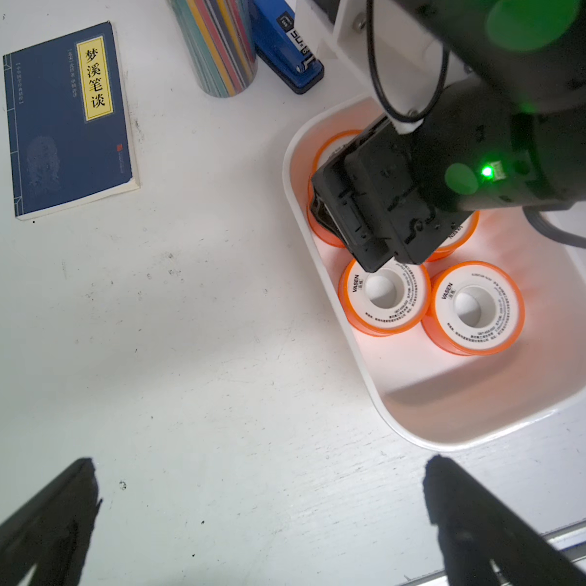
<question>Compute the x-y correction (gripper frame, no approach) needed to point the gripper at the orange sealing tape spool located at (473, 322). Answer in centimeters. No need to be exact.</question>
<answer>Move the gripper 17 cm to the right and 6 cm down.</answer>
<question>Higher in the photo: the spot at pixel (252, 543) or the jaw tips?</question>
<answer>The jaw tips are higher in the photo.</answer>
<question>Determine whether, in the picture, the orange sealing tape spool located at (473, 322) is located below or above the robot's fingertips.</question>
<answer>The orange sealing tape spool located at (473, 322) appears above the robot's fingertips in the picture.</answer>
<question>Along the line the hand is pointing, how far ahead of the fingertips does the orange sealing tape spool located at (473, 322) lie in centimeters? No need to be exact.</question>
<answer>Close to 17 cm.</answer>
